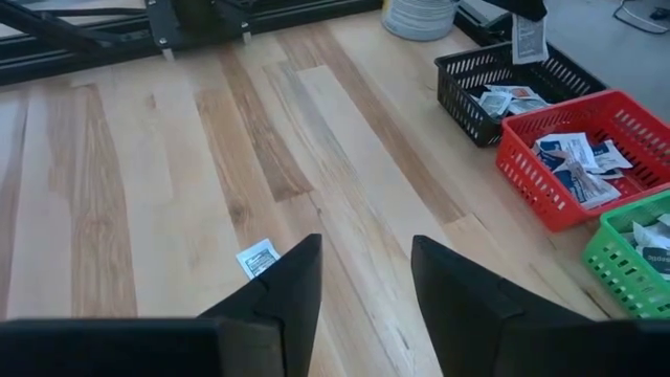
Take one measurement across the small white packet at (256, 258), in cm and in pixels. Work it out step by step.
Physical size ≈ 2.9 cm
Opposite edges: (243, 267), (273, 248)
Size in pixels = √((273 − 243)² + (267 − 248)²) = 36 px
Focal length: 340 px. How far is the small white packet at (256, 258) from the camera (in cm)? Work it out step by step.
Depth = focal length × physical size ÷ size in pixels = 340 × 2.9 ÷ 36 = 27.4 cm
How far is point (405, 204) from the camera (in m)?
0.331
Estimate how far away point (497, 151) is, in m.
0.375
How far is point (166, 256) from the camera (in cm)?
29.2
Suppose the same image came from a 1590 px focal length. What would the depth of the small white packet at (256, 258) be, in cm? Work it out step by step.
Depth = focal length × physical size ÷ size in pixels = 1590 × 2.9 ÷ 36 = 128.1 cm
